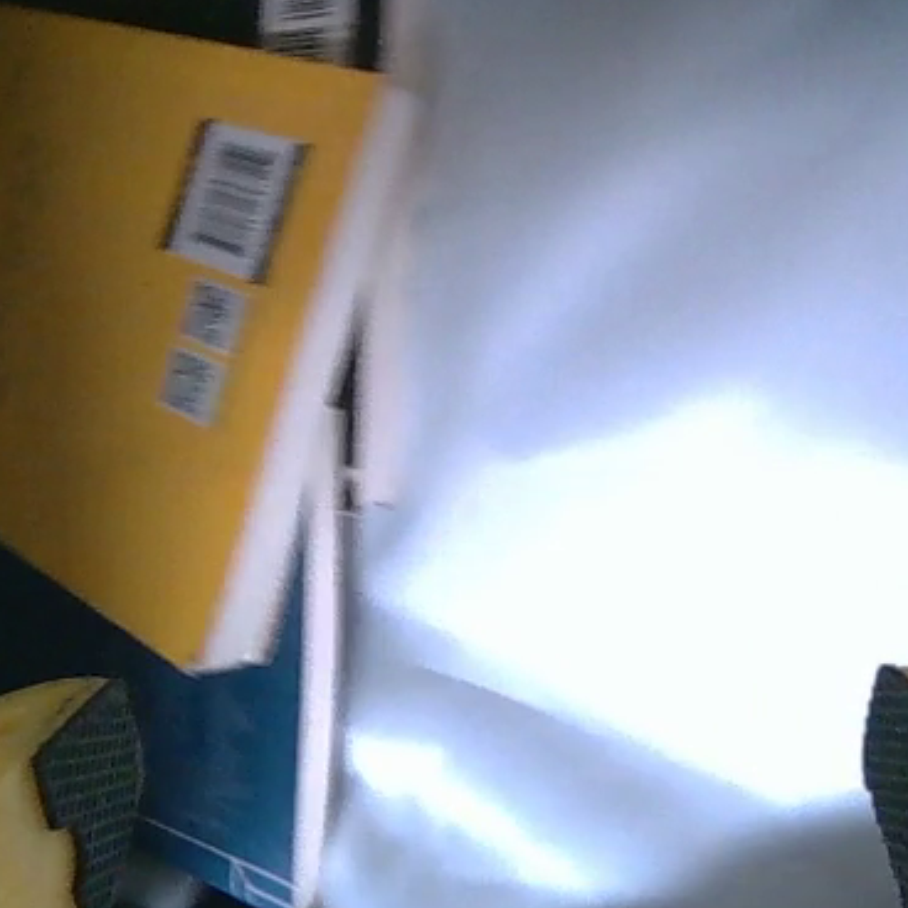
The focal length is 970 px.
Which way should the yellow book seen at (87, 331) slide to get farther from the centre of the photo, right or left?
left
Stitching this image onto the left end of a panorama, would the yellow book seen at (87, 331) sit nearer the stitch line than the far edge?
no
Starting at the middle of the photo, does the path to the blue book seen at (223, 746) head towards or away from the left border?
towards
